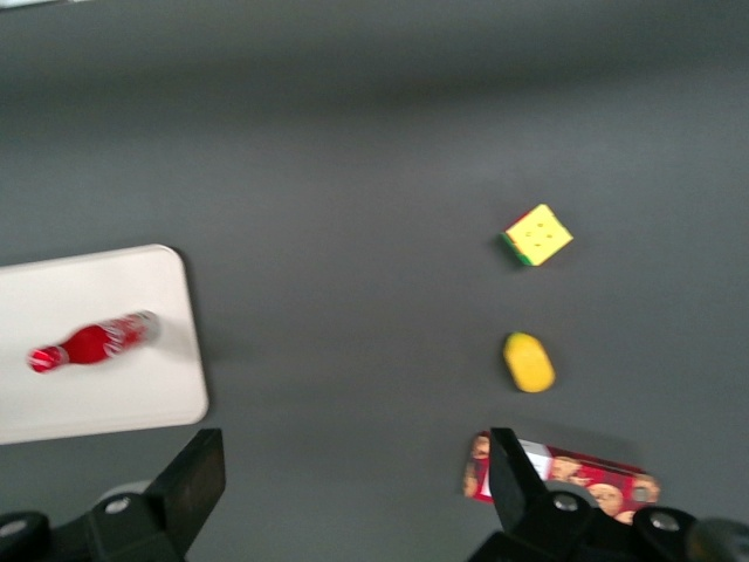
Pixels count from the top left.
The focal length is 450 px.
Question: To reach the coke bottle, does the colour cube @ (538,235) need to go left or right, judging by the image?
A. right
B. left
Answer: B. left

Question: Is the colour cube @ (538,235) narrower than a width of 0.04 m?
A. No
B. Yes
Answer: A. No

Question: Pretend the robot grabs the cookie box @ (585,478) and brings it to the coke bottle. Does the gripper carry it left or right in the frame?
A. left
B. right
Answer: A. left

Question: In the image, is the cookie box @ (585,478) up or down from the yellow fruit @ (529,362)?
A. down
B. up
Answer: A. down

